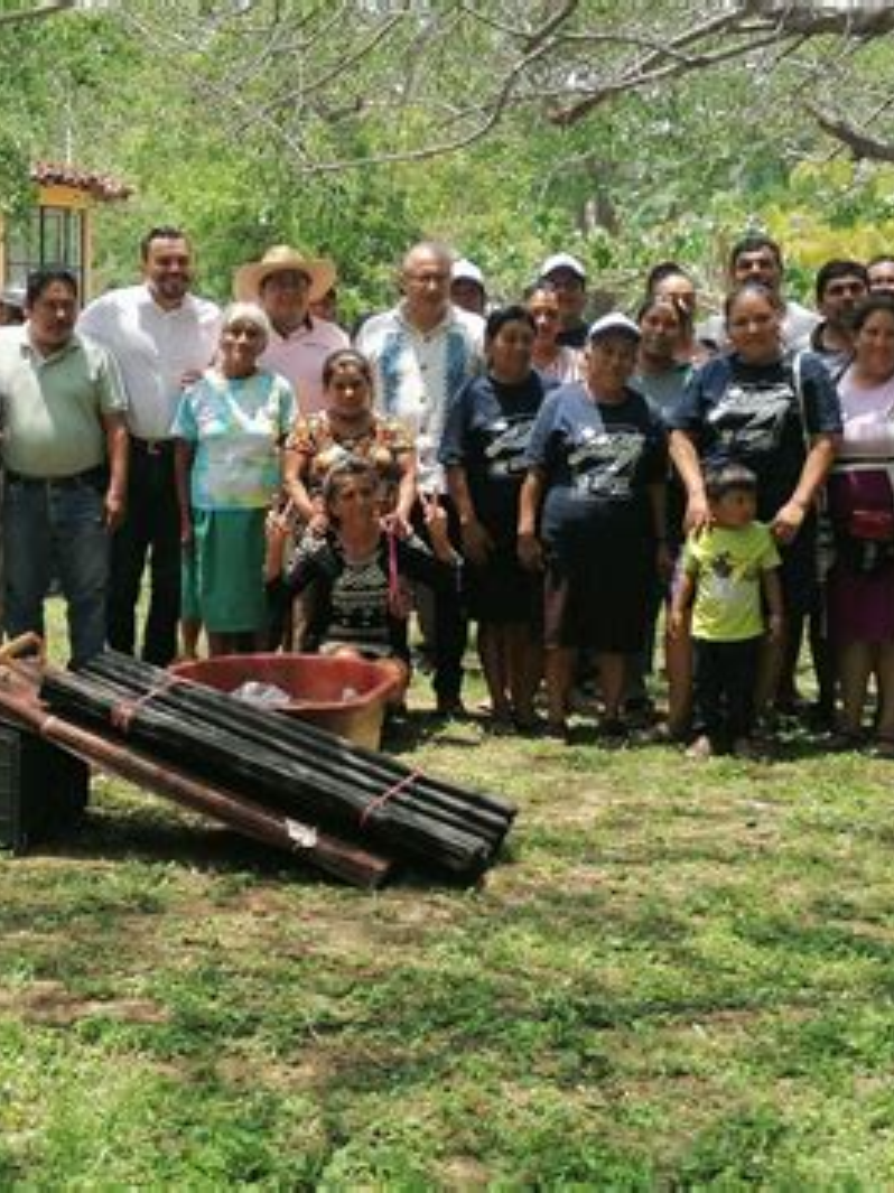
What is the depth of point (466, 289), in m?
9.723
